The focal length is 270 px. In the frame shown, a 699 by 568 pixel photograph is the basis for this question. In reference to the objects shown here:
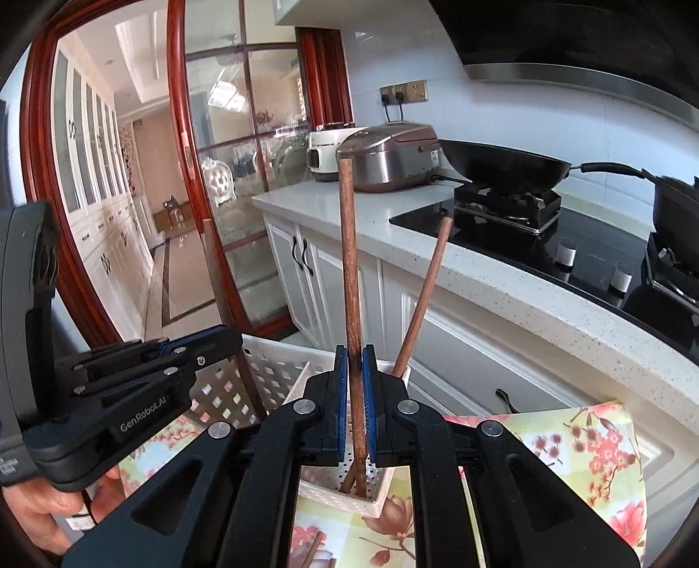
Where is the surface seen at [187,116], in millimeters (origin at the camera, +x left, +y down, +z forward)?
(695, -733, 809)

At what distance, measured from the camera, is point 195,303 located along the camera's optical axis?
1963 millimetres

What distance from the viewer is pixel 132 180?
3201 mm

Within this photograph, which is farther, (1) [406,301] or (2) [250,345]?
(1) [406,301]

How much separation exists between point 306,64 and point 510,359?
148.6 centimetres

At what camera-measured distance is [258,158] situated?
115.0 cm

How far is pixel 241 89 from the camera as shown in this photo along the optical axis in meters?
0.935

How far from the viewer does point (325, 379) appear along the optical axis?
0.328 ft

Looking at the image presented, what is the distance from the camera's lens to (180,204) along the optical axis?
4.518 m

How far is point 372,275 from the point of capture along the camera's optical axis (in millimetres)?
581

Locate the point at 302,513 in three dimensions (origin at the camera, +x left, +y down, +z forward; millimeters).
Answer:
(47, 215, 189)

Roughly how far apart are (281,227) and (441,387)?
75.8cm

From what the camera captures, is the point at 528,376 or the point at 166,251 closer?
the point at 528,376

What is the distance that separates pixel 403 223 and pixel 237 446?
0.498 metres

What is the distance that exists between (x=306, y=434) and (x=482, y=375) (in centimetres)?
43.6

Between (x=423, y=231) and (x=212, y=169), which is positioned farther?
(x=212, y=169)

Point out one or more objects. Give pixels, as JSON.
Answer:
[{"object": "holder", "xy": [376, 494]}]

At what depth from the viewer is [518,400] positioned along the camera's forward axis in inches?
14.14
